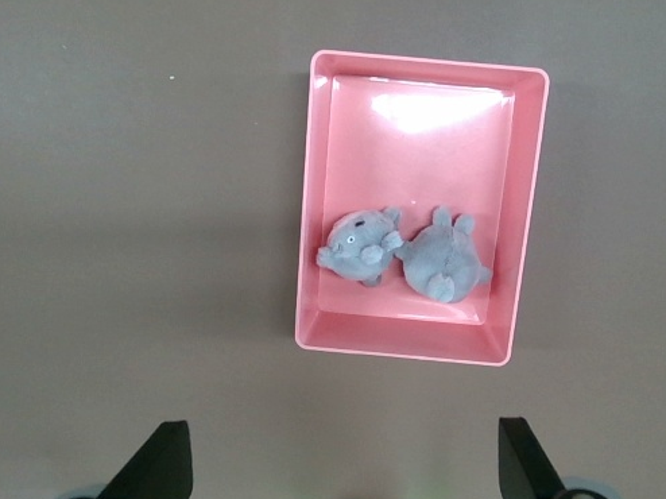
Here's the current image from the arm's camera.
fingers to the plush toy at pixel <366, 239> forward along the approach axis ... 427 mm.
